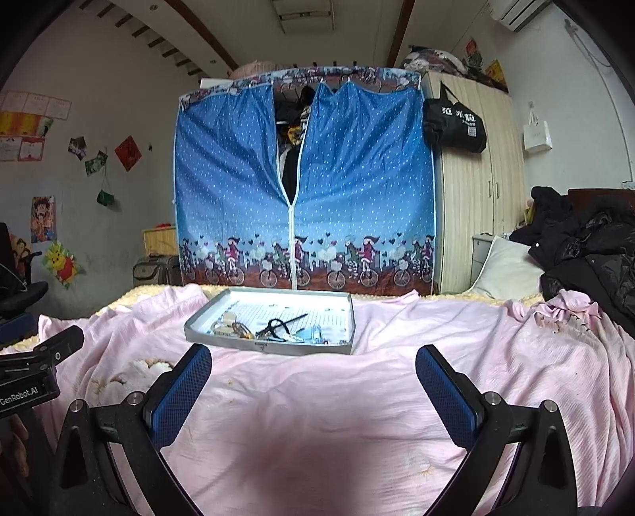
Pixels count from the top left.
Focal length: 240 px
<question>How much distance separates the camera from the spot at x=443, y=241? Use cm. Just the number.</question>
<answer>123.8</answer>
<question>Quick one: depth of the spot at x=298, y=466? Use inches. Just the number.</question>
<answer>7.4</answer>
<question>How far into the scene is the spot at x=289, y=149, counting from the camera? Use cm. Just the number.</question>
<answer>122.1</answer>
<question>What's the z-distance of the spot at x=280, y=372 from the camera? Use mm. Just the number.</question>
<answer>371</answer>
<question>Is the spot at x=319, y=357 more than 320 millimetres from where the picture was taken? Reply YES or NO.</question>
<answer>YES</answer>
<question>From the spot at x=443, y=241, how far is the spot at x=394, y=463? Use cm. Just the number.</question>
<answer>130.6</answer>
